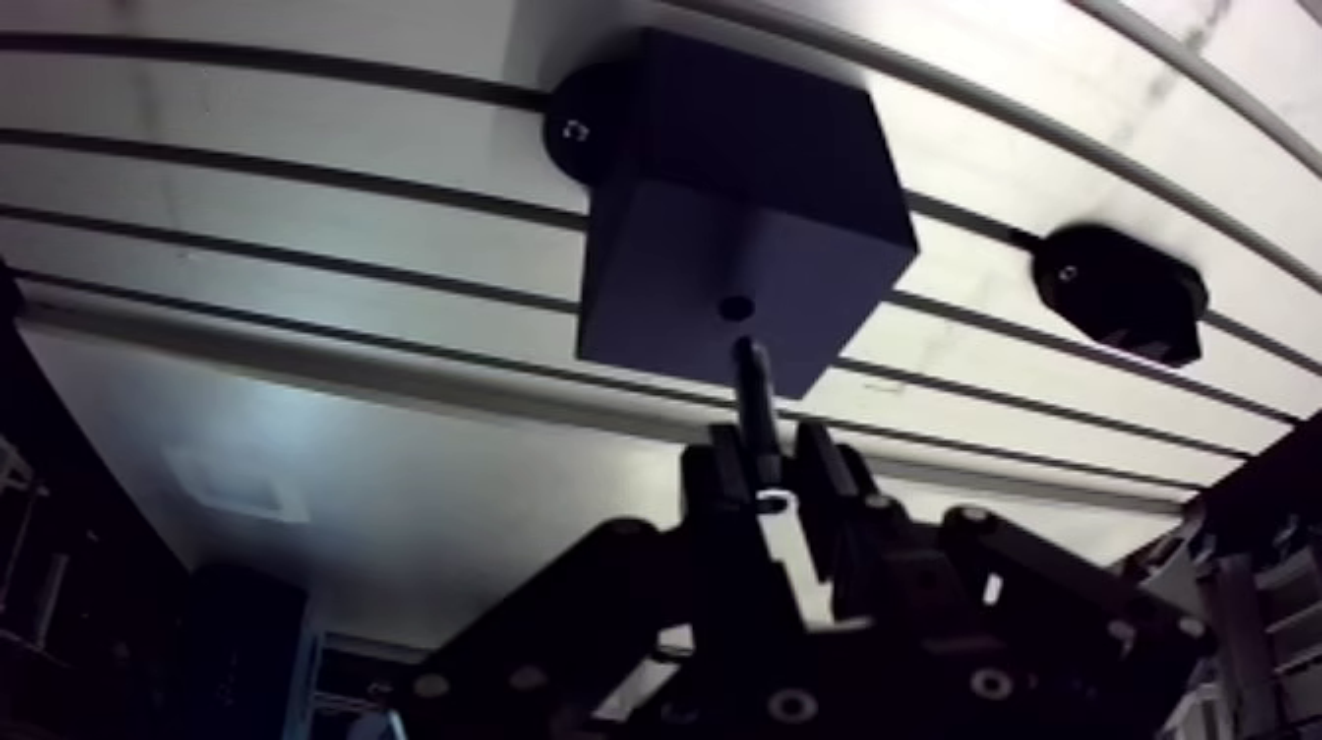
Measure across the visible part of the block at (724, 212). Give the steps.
Actual size ≈ 10.0 cm
Edges: (693, 381), (754, 56)
Size in the image = sqrt((754 - 693)^2 + (381 - 56)^2) = 331 px
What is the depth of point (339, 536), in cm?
52.1
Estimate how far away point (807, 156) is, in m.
0.190
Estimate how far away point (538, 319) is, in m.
0.323
